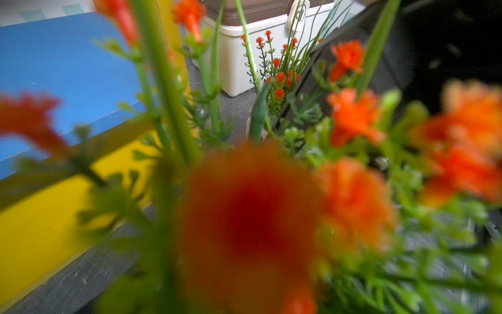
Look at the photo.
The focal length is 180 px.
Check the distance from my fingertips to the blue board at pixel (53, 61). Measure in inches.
9.5 inches
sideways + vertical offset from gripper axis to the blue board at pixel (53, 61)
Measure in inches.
left 7.5 inches, up 3.3 inches
